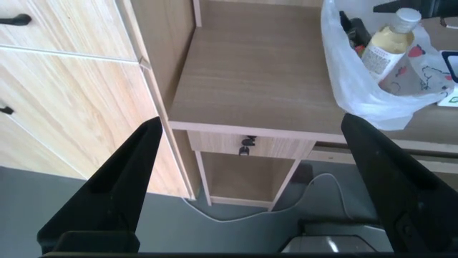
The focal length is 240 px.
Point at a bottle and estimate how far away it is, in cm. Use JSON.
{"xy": [391, 39], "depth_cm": 40.7}
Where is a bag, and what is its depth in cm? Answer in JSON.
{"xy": [417, 81], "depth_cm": 43.1}
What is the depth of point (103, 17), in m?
0.333
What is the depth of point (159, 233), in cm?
99.5
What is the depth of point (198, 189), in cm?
105.1
